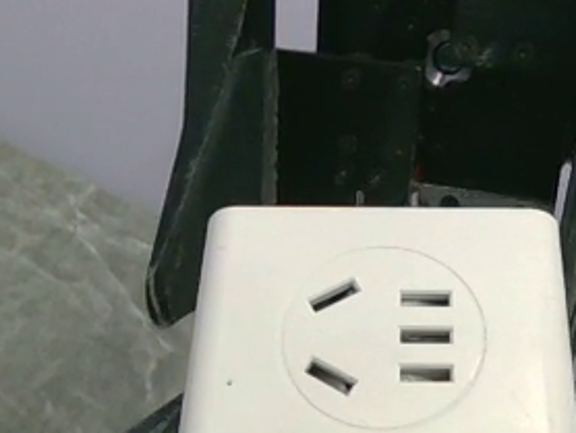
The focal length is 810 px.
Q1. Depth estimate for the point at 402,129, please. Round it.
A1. about 9 in

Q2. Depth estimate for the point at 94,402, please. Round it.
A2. about 23 in

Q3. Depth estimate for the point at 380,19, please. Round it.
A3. about 9 in

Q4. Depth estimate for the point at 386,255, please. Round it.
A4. about 5 in

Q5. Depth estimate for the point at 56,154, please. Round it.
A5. about 35 in

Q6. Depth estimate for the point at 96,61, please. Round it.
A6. about 33 in

